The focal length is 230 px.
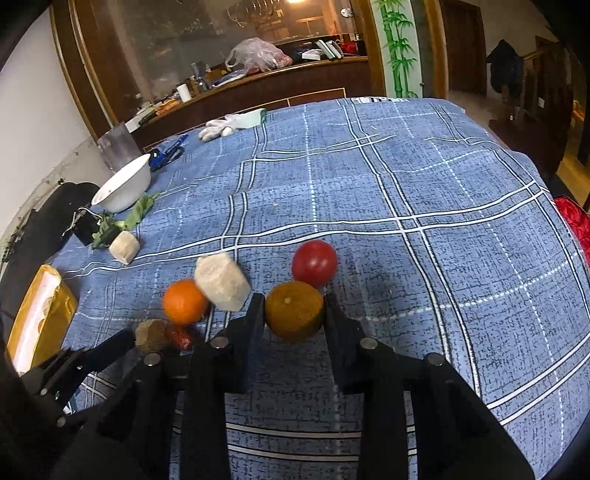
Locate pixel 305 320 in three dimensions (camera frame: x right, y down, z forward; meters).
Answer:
(0.006, 0.036, 0.103)

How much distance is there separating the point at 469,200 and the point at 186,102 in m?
0.879

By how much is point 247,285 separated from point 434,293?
4.80 inches

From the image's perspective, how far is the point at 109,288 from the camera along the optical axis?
191 mm

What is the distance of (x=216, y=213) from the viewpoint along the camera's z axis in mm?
223

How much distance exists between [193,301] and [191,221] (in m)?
0.121

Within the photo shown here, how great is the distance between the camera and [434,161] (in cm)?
19.3

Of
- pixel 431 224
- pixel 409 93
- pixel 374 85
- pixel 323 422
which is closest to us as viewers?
pixel 323 422

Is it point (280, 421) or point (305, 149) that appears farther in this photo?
point (305, 149)

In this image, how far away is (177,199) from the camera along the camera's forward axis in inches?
10.64

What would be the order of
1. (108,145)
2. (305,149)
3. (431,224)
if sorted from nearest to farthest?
(431,224)
(305,149)
(108,145)

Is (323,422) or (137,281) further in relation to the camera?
(137,281)

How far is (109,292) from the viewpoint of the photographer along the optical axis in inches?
7.37

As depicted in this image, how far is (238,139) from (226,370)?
1.191ft

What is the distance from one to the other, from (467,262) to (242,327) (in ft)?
0.479

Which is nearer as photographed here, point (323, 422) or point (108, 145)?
point (323, 422)

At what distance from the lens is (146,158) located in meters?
0.309

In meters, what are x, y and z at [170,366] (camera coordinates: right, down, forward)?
(-0.044, 0.044, 0.065)

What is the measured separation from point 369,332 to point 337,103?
0.399 m

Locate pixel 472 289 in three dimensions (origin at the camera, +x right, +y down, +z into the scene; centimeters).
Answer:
(11.5, 2.9, 10.9)

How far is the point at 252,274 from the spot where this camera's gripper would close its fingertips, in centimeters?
4.7

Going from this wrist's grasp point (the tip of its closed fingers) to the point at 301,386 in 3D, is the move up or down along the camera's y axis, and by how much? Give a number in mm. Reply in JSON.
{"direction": "down", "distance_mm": 39}

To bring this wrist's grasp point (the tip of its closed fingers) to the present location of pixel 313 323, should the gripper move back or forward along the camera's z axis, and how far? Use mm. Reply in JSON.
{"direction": "back", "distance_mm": 25}

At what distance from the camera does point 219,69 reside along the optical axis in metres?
0.677

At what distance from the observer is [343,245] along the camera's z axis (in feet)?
0.524

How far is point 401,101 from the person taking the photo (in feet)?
0.968

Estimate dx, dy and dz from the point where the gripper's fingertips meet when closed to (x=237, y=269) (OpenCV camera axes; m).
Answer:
(-0.037, -0.020, 0.016)
